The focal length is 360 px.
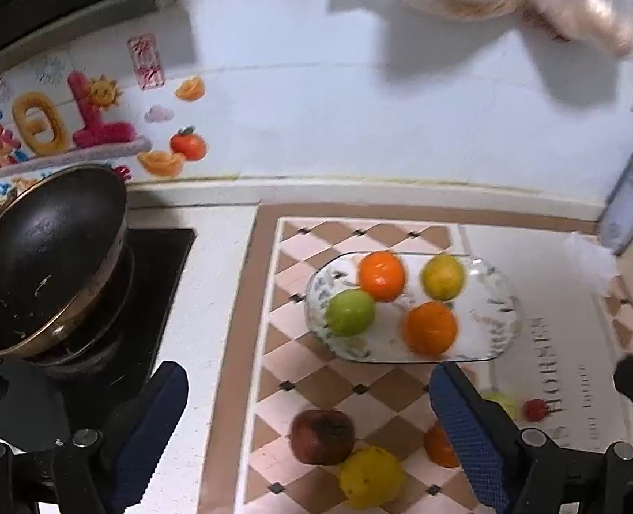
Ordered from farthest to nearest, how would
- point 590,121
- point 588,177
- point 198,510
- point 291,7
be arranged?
point 588,177 → point 590,121 → point 291,7 → point 198,510

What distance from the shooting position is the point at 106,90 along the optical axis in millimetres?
409

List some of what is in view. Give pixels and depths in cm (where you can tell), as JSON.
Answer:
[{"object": "yellow lemon", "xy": [371, 476], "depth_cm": 26.6}, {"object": "yellow fruit", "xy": [443, 276], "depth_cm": 40.5}, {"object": "glass plate", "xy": [495, 331]}, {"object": "green apple", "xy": [351, 312], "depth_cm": 38.2}, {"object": "black wok", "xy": [40, 262], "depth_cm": 41.7}, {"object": "dark red apple", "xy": [322, 436], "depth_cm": 29.1}]

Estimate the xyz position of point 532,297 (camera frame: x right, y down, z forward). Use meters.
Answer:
(0.315, 0.056, 0.444)

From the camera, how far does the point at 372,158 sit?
508 mm

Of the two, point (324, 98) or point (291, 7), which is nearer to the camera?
point (291, 7)

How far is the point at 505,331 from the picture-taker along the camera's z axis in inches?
15.48

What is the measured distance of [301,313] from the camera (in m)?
0.441

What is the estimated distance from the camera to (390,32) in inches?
13.93

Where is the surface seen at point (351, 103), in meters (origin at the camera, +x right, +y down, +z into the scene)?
(0.047, -0.204, 0.437)

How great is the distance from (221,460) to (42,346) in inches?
9.07

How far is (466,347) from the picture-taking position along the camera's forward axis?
389 millimetres

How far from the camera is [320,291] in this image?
43.8cm

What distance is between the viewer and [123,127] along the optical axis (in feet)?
1.523

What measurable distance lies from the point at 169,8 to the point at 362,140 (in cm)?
32.1

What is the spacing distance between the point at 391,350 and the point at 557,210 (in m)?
0.426

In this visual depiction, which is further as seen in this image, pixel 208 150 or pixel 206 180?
pixel 206 180

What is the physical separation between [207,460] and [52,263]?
0.364 meters
